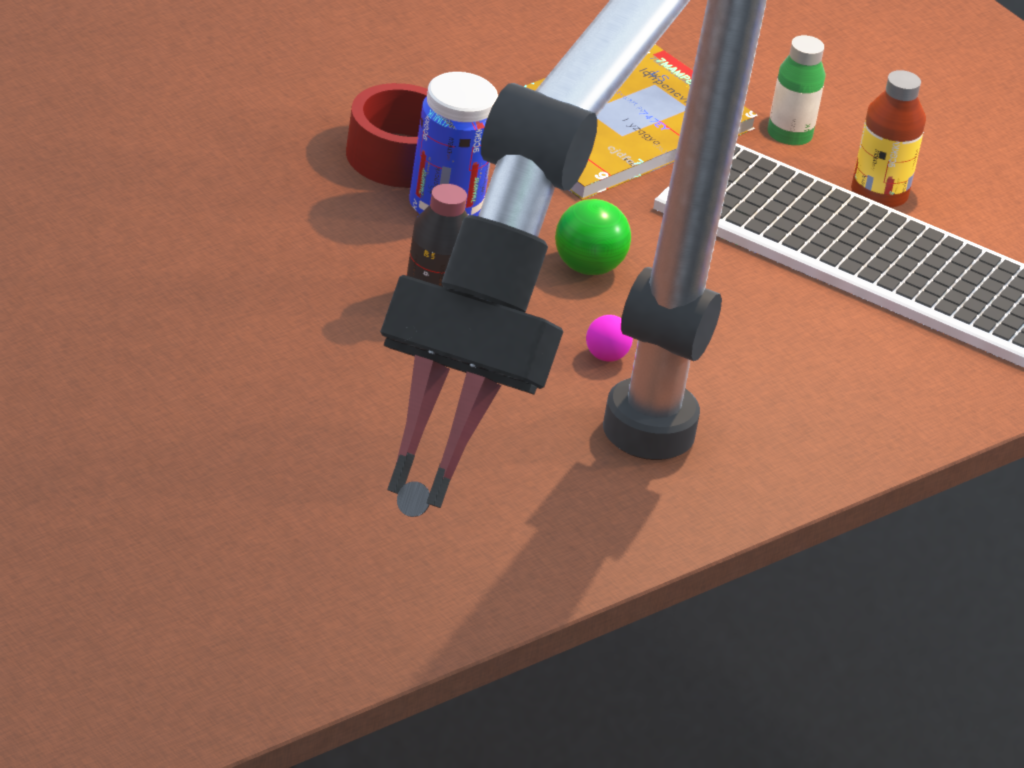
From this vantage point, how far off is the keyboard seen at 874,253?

3.99 m

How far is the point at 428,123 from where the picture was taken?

3.91 m

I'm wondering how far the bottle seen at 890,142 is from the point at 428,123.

0.43 m

